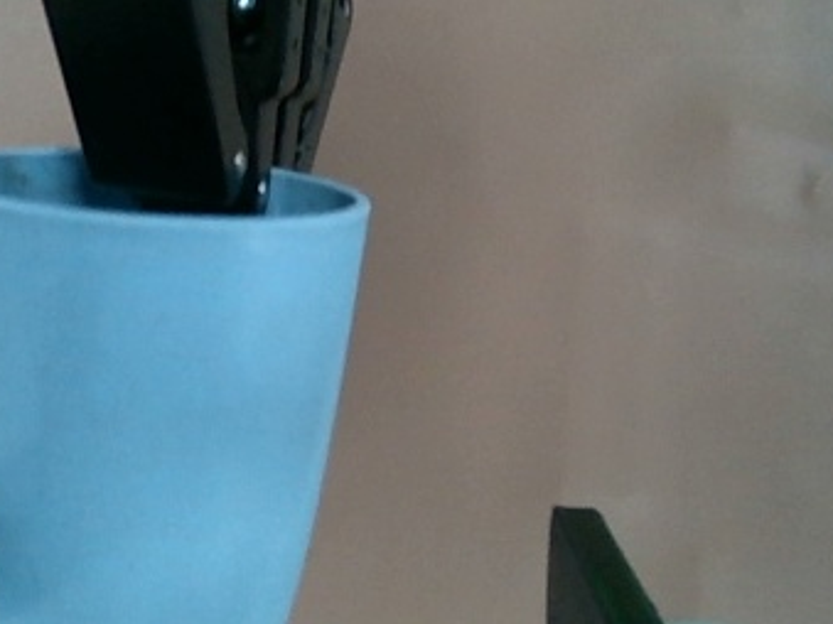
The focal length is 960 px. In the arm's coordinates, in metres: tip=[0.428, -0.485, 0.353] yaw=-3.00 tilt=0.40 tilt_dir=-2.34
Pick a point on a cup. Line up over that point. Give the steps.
Cup: pixel (131, 367)
Going straight down, the gripper lands at: (267, 564)
Offset right in the image ≈ -0.026 m
Offset up in the image ≈ 0.035 m
Image right, in the arm's axes = (cos(yaw), sin(yaw)) = (cos(-3.00), sin(-3.00)) = (-0.990, -0.141)
Image up, in the arm's axes = (-sin(yaw), cos(yaw)) = (0.141, -0.990)
Move = offset right × image right + offset up × image up = -0.026 × (-0.990, -0.141) + 0.035 × (0.141, -0.990) = (0.031, -0.031) m
New position = tip + move = (0.428, -0.485) + (0.031, -0.031) = (0.459, -0.516) m
Length of the move = √(0.031² + (-0.031)²) = 0.044 m
Lined up already (within 0.02 m)? 0.044 ≥ 0.02, so no
